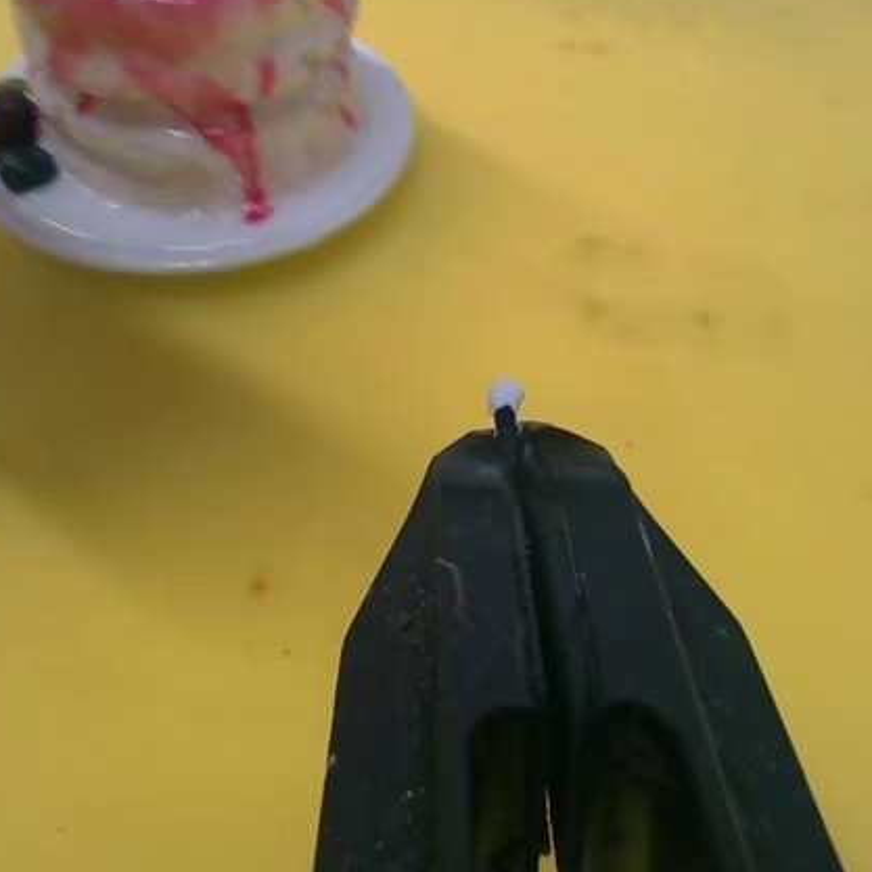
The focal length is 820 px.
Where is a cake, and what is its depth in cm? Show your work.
Location: (187, 57)
Opposite edges: (27, 61), (350, 38)
Apparent size = sqrt((350 - 27)^2 + (61 - 38)^2) = 324 px
True size: about 7.6 cm
Distance = focal length * true size / apparent size = 820 * 7.6 / 324 = 19.2 cm
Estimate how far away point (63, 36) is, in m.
0.178
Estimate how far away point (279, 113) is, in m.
0.196
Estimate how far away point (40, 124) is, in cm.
20.9
